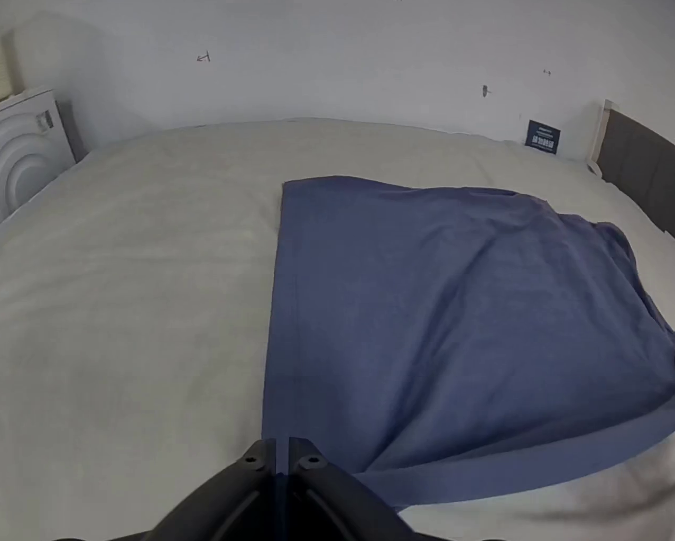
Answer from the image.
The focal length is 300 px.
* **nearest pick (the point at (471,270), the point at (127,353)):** the point at (127,353)
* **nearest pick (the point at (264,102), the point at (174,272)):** the point at (174,272)
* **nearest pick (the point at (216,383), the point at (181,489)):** the point at (181,489)
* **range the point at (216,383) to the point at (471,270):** 25.7cm
